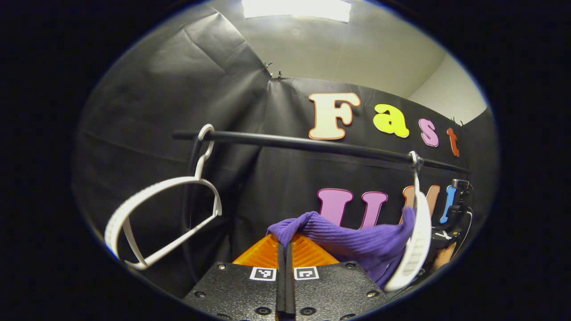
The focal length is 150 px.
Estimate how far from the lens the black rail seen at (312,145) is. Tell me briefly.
Around 0.173 meters.

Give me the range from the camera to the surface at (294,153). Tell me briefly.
Roughly 0.578 meters from the viewpoint.

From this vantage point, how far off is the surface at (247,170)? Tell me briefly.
Roughly 0.516 meters.

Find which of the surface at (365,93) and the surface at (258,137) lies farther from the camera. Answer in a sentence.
It's the surface at (365,93).

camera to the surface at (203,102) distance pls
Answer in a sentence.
That's 0.318 meters.

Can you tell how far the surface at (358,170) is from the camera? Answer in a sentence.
The depth is 0.522 meters.

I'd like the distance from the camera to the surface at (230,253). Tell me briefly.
0.451 meters, roughly.

